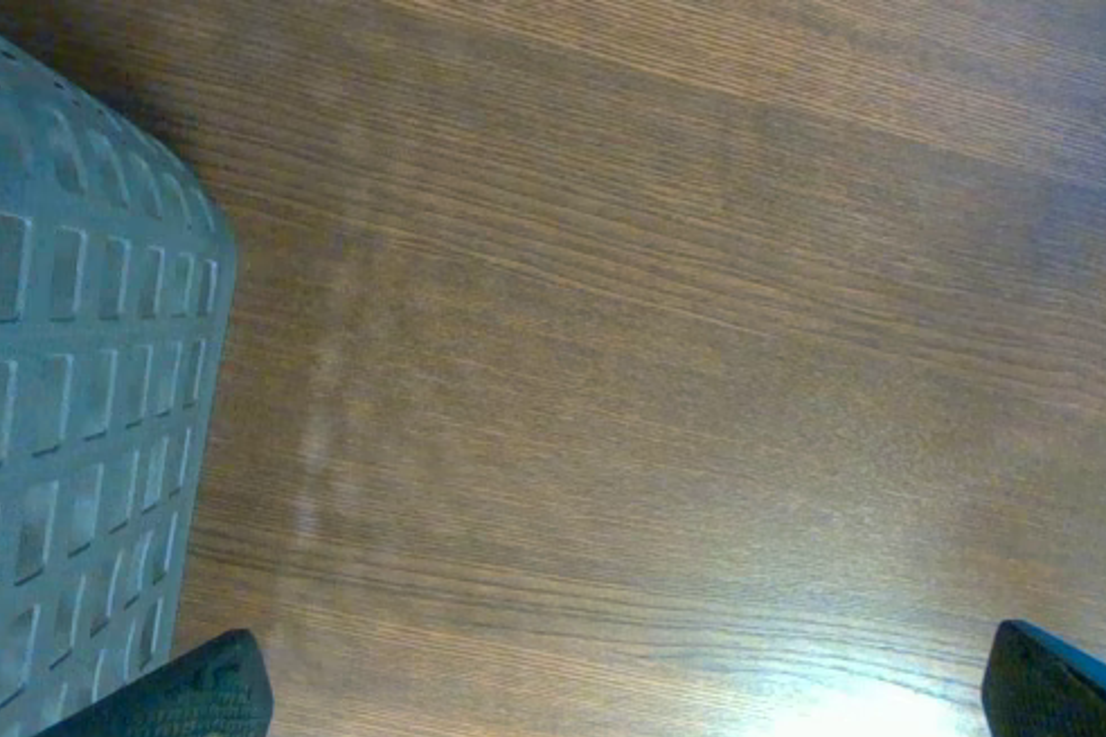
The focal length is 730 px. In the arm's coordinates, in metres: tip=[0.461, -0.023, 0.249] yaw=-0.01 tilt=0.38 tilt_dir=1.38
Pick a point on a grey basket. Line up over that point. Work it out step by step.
Grey basket: at (73, 244)
Where the gripper would land: (593, 430)
Offset right in the picture ≈ -0.149 m
Offset up in the picture ≈ 0.069 m
Picture right, in the arm's axes = (cos(yaw), sin(yaw)) = (cos(-0.01), sin(-0.01)) = (1.000, -0.010)
Picture up, in the arm's axes = (-sin(yaw), cos(yaw)) = (0.010, 1.000)
Move = offset right · picture right + offset up · picture up = -0.149 · (1.000, -0.010) + 0.069 · (0.010, 1.000) = (-0.148, 0.070) m
Target = tip + move = (0.461, -0.023) + (-0.148, 0.070) = (0.313, 0.047) m
Length of the move = √((-0.148)² + 0.070²) = 0.164 m
Lined up before moving (within 0.02 m)? 0.164 ≥ 0.02, so no
